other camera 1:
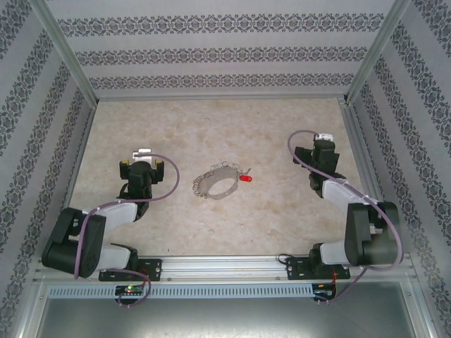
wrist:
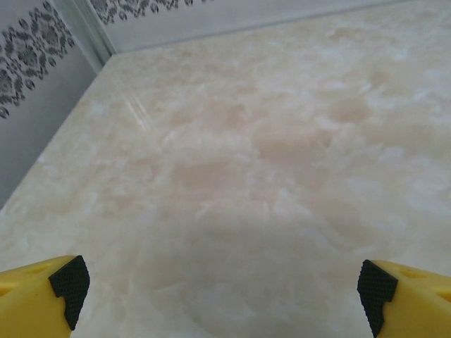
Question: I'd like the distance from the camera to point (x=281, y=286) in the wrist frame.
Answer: 17.4 cm

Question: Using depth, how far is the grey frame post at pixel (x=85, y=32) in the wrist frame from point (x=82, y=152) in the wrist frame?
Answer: 27.3 cm

